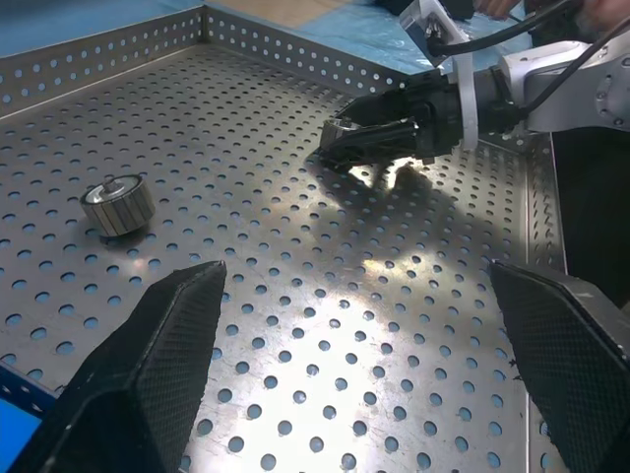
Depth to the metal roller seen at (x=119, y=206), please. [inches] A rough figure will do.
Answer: The camera is 9 inches from the metal roller seen at (x=119, y=206).
